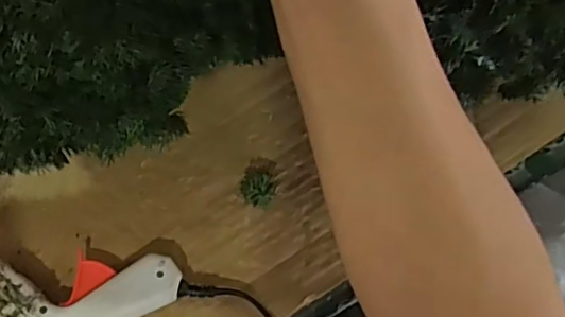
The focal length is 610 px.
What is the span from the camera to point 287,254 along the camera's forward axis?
449 mm

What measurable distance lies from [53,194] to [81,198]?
22 mm

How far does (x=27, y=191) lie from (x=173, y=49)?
21.0 cm

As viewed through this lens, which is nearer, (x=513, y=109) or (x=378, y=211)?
(x=378, y=211)

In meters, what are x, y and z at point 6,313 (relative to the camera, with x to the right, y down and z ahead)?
(-0.183, 0.103, 0.393)

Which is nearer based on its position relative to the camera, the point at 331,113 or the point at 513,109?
the point at 331,113

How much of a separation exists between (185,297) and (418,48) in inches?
10.62

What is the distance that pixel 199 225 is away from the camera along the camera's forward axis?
0.453 meters

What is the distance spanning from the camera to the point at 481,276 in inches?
10.27

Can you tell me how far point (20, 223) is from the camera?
441 mm

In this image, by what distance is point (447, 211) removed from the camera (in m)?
0.246

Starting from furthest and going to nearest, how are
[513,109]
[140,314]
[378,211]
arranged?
[513,109], [140,314], [378,211]

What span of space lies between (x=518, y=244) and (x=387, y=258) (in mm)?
54

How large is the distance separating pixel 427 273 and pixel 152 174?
0.261 metres

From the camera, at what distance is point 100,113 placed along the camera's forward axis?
0.979 ft

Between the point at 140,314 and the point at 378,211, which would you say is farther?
the point at 140,314

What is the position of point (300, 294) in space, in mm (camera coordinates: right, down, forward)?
(12, 97, 442)

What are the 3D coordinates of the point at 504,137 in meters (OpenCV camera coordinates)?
(0.170, -0.017, 0.491)

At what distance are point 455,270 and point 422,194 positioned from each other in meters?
0.036

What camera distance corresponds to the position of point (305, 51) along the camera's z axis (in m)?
0.252

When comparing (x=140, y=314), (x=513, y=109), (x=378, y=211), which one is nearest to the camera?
(x=378, y=211)

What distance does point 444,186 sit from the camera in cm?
24.4

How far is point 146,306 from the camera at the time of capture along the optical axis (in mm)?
411
